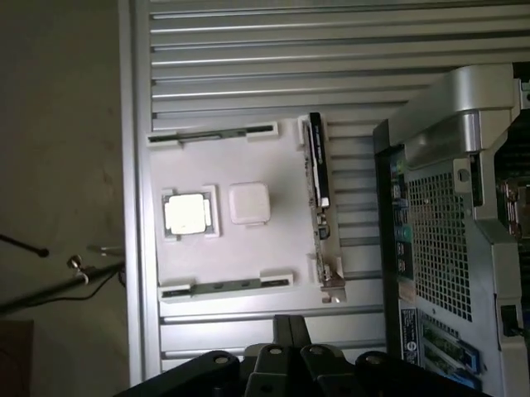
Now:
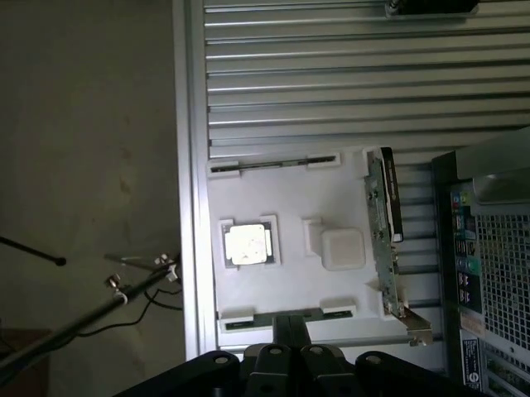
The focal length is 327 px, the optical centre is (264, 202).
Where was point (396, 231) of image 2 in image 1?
[322, 196]
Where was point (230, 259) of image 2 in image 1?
[169, 228]
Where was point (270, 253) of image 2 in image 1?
[209, 223]
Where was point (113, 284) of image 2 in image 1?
[75, 264]
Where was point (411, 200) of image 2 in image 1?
[355, 172]
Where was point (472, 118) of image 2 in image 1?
[414, 91]
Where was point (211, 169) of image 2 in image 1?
[149, 139]
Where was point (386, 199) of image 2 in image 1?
[313, 163]
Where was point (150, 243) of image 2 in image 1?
hidden
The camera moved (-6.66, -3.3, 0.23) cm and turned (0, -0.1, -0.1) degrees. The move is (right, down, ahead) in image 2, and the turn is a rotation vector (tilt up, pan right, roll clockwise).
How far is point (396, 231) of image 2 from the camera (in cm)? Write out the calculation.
Match in image 1: (322, 196)
Lens distortion: small
Without the rotation = (322, 196) rotated by (0, 0.1, 0.1) degrees = (323, 196)
Disparity in x = 323 - 396 = -73 px
Pixels from centre = 323 - 264 = 59 px
Depth = (focal length × move right - pixels from centre × move ahead) / disparity = (327 × (-6.66) - 59 × 0.23) / (-73) = (-2177.82 - 13.57) / (-73) = -2191.39 / (-73) = 30.0 cm
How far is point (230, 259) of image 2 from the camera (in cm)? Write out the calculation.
Match in image 1: (169, 228)
Lens distortion: small
Without the rotation = (169, 228) rotated by (0, 0.1, 0.1) degrees = (170, 228)
Disparity in x = 170 - 230 = -60 px
Pixels from centre = 170 - 264 = -94 px
Depth = (focal length × move right - pixels from centre × move ahead) / disparity = (327 × (-6.66) - (-94) × 0.23) / (-60) = (-2177.82 - (-21.62)) / (-60) = -2156.2 / (-60) = 35.9 cm
